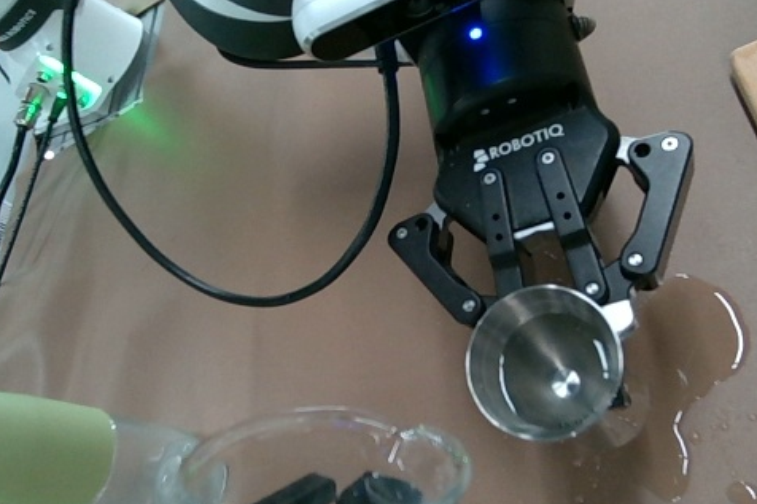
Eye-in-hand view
> Determine the physical width of the cup.
53 mm
